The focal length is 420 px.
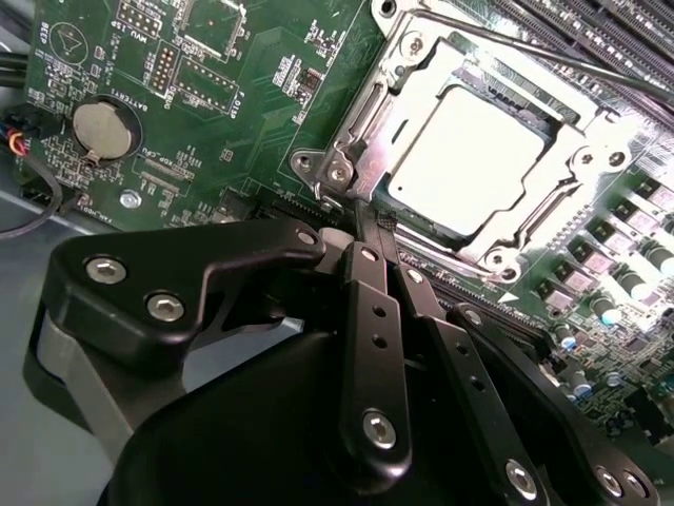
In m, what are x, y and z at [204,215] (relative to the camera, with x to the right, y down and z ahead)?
(-0.052, -0.014, 0.164)

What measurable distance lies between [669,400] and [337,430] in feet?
0.71

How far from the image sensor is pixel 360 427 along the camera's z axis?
63 mm

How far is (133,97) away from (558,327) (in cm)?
19.3

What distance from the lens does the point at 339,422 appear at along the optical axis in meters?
0.06

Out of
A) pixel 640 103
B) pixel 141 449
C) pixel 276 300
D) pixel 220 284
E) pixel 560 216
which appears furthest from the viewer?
pixel 560 216

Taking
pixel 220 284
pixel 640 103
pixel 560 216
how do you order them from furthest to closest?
pixel 560 216
pixel 640 103
pixel 220 284

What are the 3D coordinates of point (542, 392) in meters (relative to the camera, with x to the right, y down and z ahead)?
(0.047, 0.032, 0.095)

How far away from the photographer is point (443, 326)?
10.0cm

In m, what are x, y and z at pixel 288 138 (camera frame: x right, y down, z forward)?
(-0.017, -0.039, 0.147)

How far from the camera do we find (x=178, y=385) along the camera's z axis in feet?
0.23

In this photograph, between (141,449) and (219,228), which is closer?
(141,449)

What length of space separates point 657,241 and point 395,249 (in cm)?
10.9

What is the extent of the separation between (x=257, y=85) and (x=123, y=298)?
0.308ft

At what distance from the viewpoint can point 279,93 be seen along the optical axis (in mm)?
139

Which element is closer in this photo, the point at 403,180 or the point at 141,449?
the point at 141,449

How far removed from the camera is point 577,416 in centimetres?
9.1

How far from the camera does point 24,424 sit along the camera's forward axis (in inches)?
6.45

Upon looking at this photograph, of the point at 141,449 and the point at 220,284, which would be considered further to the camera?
the point at 220,284

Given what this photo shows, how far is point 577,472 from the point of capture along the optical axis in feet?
0.25

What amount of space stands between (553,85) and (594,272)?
0.07 m

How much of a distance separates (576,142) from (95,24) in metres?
0.16

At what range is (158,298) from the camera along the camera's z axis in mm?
72
